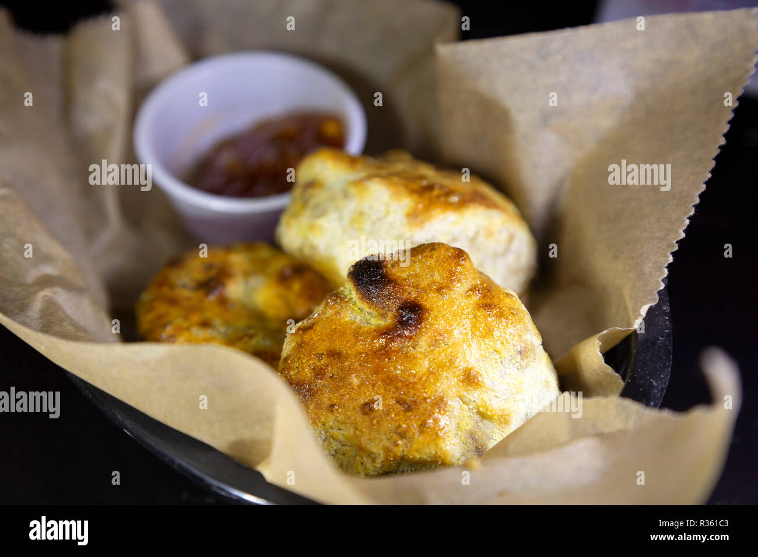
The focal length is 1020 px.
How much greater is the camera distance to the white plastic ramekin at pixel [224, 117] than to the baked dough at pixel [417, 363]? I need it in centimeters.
11.5 centimetres
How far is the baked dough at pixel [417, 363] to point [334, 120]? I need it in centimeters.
13.0 centimetres
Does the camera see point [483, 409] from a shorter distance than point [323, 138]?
yep
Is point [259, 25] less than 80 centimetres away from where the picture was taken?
yep
